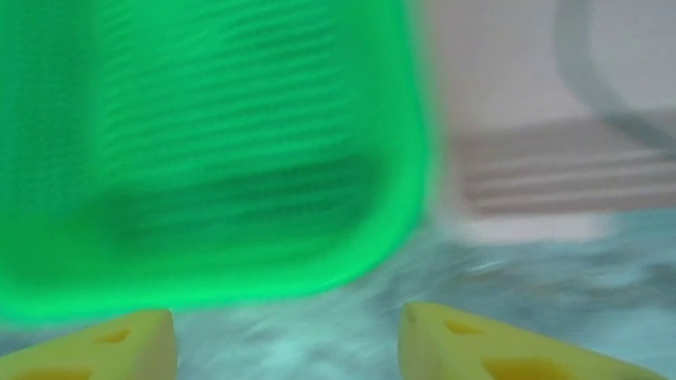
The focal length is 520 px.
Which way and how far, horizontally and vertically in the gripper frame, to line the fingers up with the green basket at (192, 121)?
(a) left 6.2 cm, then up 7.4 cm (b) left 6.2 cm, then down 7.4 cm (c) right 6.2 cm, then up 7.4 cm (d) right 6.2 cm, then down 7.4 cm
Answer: (b)
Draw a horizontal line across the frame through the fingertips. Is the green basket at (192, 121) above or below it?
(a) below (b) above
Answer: (b)
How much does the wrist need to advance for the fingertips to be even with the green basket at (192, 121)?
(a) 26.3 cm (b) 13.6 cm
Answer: (a)
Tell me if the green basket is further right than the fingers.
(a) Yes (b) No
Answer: (b)
